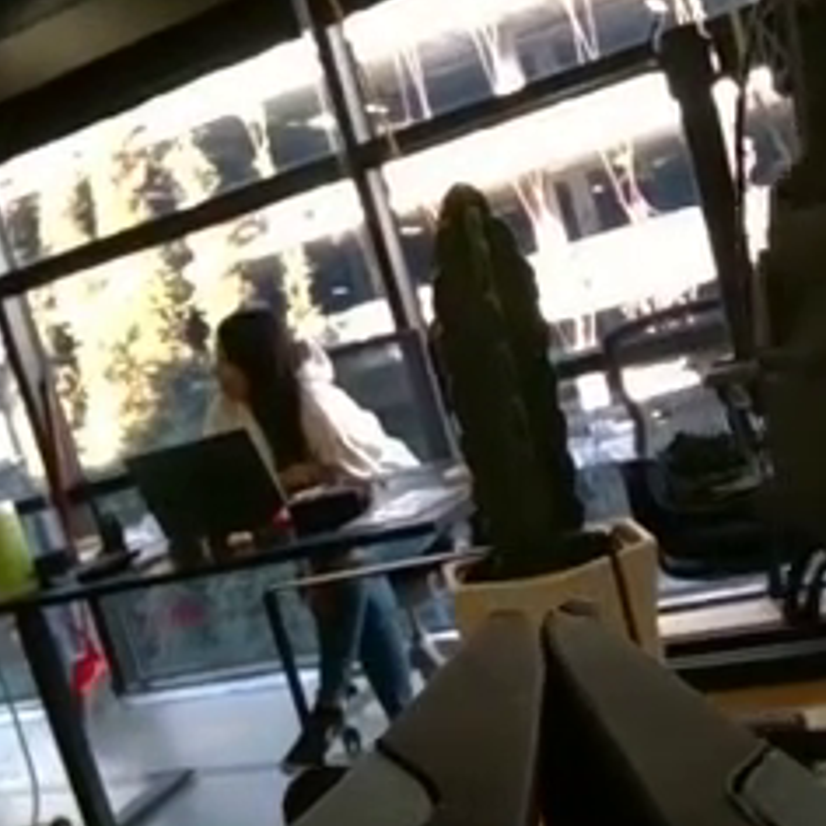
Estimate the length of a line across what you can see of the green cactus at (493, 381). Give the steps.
Physical size ≈ 6.4 cm
Endpoints: (447, 390), (550, 370)
Size in the image = √((550 − 447)² + (390 − 370)²) = 105 px
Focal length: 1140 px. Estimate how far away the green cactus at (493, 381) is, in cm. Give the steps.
Depth = focal length × physical size / size in the image = 1140 × 6.4 / 105 = 69.5 cm
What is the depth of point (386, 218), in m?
3.461
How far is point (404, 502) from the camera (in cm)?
229.9
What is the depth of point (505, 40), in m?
3.279
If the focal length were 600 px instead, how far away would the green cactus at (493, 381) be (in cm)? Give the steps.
Depth = focal length × physical size / size in the image = 600 × 6.4 / 105 = 36.6 cm
